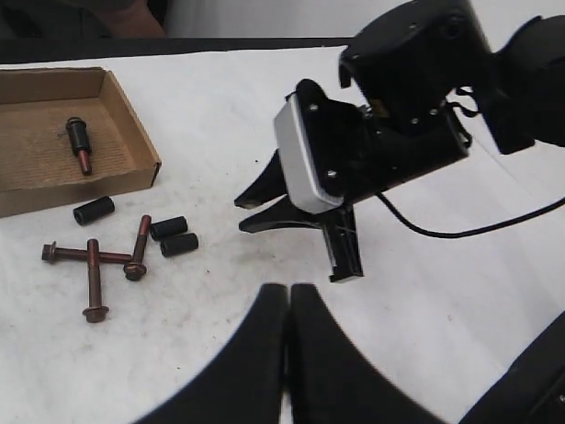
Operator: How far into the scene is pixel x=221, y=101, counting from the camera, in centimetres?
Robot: 62.8
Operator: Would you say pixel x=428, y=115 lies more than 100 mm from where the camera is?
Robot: Yes.
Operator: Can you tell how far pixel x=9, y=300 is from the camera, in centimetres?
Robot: 37.2
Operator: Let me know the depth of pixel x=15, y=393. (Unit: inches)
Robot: 13.2
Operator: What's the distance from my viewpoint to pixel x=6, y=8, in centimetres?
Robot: 169.5
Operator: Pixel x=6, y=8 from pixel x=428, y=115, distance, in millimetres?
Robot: 1942
